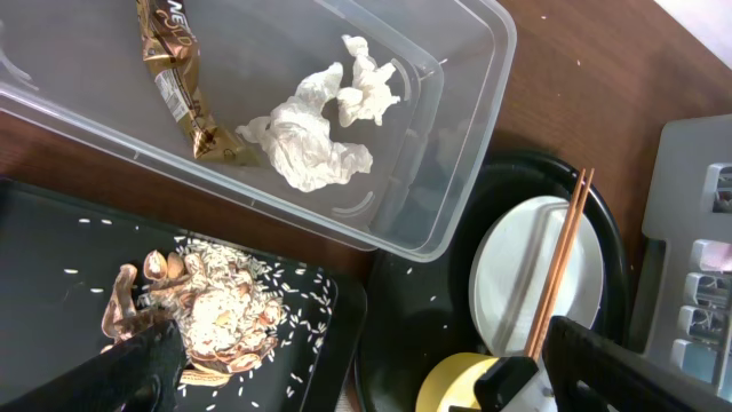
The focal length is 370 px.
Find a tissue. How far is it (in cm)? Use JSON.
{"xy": [316, 161], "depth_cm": 26.5}
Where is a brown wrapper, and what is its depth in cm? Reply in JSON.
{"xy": [172, 57], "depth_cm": 23.5}
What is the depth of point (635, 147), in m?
0.492
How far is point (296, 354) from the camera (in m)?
0.307
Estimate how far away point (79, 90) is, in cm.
24.4
